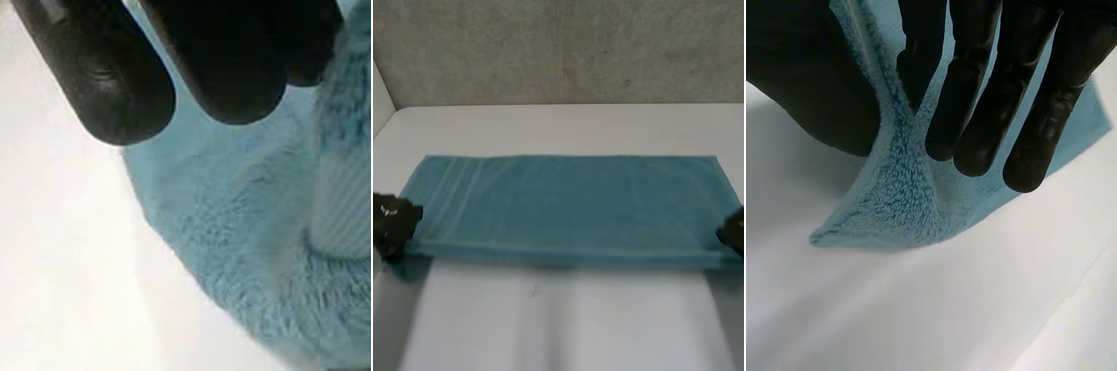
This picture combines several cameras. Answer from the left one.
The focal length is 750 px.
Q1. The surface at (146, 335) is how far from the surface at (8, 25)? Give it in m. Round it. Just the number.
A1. 0.43

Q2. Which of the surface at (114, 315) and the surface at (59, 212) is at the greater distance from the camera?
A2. surface at (59, 212)

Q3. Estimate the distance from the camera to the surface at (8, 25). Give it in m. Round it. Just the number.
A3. 0.67

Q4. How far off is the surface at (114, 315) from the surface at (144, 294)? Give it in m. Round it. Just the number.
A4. 0.02

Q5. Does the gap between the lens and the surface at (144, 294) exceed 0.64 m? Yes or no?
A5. No

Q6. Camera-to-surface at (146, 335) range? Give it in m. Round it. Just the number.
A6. 0.32

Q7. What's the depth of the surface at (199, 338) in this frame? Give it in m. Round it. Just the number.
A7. 0.29

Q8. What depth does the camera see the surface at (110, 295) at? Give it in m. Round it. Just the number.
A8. 0.35

